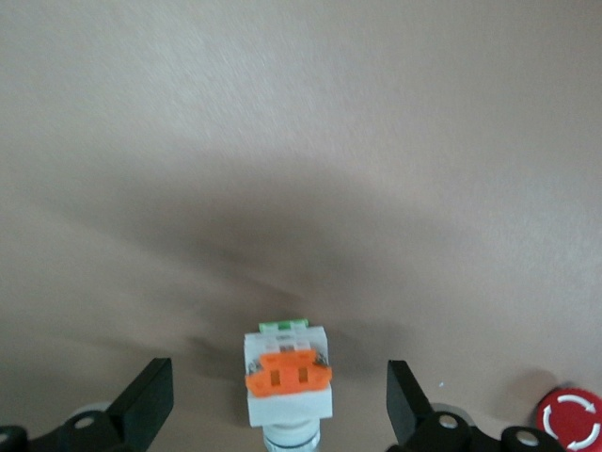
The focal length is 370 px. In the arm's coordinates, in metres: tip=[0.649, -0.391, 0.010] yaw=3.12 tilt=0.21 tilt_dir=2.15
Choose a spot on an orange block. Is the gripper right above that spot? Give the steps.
Orange block: at (288, 375)
Where the gripper would land: (281, 368)
Error right in the picture ≈ 0.003 m
Error up in the picture ≈ 0.004 m
Picture right, in the arm's axes = (cos(yaw), sin(yaw)) = (cos(3.12), sin(3.12)) = (-1.000, 0.022)
Picture up, in the arm's axes = (-sin(yaw), cos(yaw)) = (-0.022, -1.000)
Move = error right × picture right + error up × picture up = 0.003 × (-1.000, 0.022) + 0.004 × (-0.022, -1.000) = (-0.003, -0.004) m
New position = tip + move = (0.649, -0.391) + (-0.003, -0.004) = (0.646, -0.395) m
Distance to move = √((-0.003)² + (-0.004)²) = 0.005 m
Lined up (within 0.02 m)? 0.005 < 0.02, so yes
